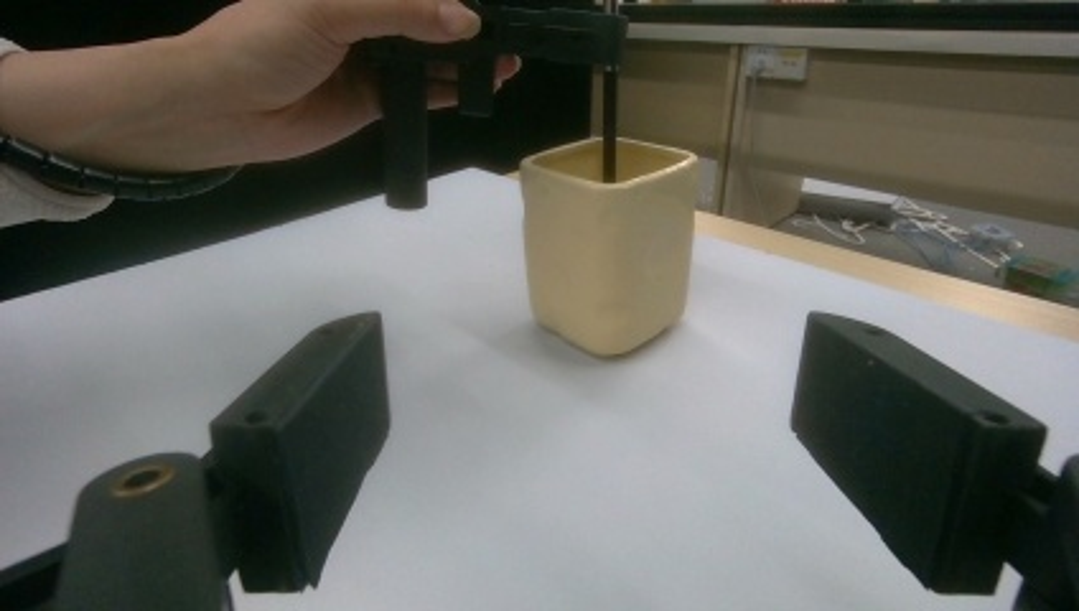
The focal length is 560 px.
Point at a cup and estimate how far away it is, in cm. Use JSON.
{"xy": [609, 230], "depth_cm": 28.8}
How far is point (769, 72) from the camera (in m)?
1.525
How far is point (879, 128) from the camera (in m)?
1.411
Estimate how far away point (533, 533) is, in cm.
23.3
